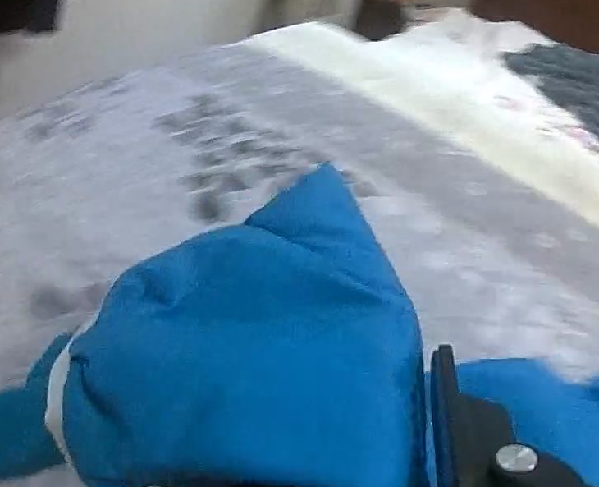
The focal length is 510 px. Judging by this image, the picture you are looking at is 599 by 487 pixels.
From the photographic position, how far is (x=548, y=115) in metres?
1.69

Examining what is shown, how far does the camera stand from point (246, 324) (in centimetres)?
10.5

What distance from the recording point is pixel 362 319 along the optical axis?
0.11 meters

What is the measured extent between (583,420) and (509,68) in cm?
203.3

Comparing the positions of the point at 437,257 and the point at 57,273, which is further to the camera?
the point at 437,257

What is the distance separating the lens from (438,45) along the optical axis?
6.169 ft

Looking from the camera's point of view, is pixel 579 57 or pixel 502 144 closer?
pixel 502 144

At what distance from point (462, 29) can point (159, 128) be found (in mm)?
2095

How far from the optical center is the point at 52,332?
256mm

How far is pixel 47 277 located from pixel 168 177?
0.417 ft

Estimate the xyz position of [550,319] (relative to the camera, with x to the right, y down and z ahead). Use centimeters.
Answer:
(19.8, 6.1, 36.3)

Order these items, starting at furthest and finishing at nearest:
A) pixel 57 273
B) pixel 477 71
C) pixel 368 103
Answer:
pixel 477 71
pixel 368 103
pixel 57 273

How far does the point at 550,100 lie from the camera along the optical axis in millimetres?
1826

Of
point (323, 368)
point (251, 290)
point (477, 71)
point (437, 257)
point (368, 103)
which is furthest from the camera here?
point (477, 71)

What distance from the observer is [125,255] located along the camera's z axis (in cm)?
30.9

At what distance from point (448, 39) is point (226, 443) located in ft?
7.21

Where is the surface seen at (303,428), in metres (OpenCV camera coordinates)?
(0.000, 0.030, 0.080)

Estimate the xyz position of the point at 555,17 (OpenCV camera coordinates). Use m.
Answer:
(1.278, -1.203, 2.203)

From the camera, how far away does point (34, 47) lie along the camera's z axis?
110.1 centimetres

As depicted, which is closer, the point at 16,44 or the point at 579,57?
the point at 16,44

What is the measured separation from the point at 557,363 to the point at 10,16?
986 millimetres

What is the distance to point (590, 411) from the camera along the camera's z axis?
0.25m
